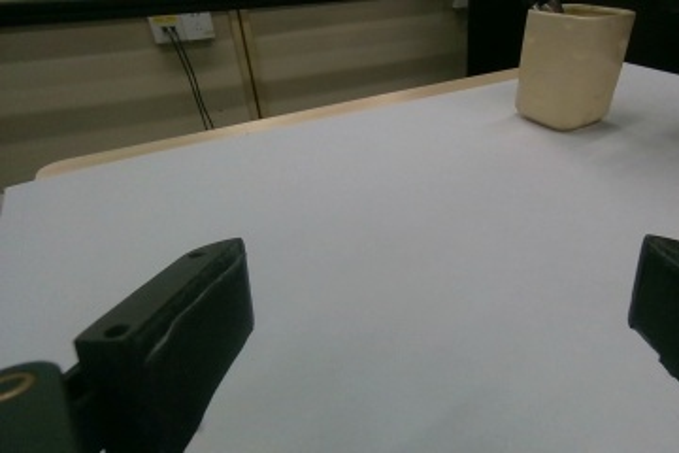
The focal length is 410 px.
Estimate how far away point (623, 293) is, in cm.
23.1
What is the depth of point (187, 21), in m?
1.226
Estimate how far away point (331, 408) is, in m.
0.176
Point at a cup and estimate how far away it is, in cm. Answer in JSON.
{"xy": [576, 40], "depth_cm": 36.9}
